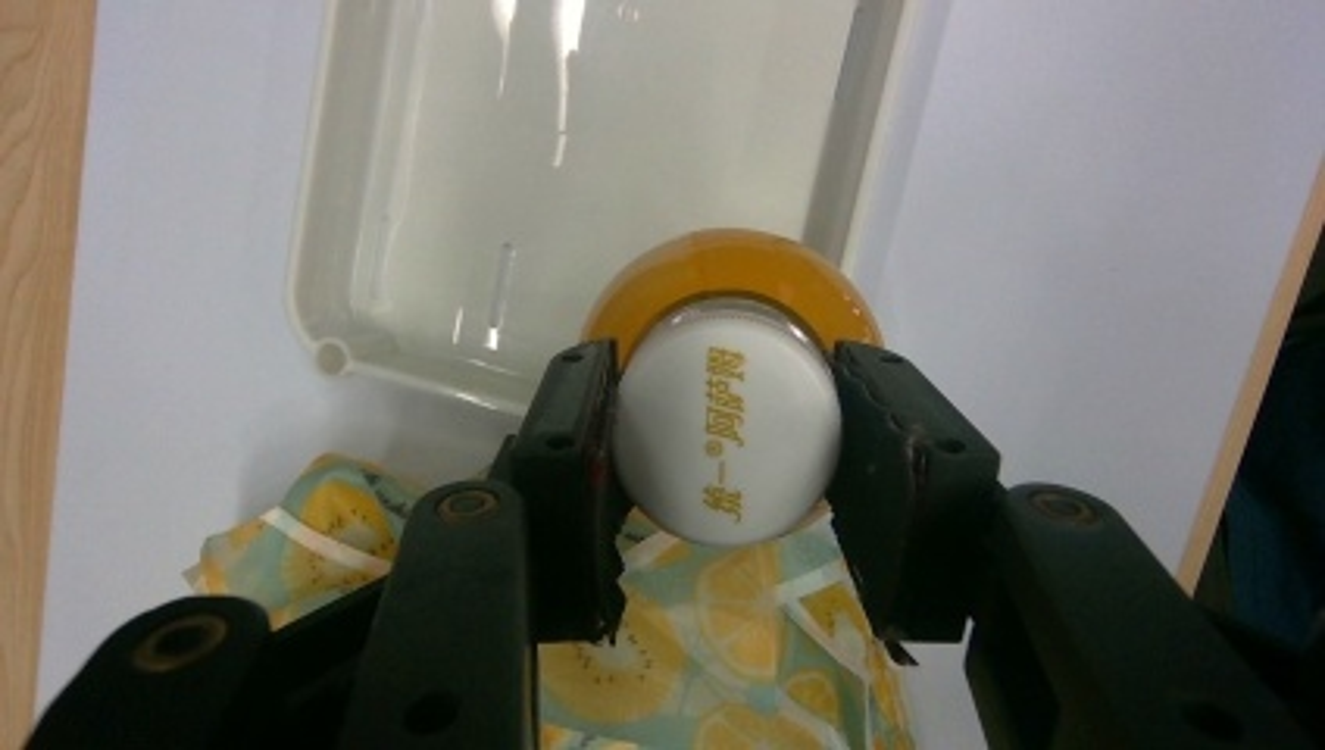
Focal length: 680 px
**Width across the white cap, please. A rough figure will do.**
It's about 30 mm across.

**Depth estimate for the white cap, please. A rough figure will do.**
I'd say 91 mm.

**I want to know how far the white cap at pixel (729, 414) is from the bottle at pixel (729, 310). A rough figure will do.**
About 14 mm apart.

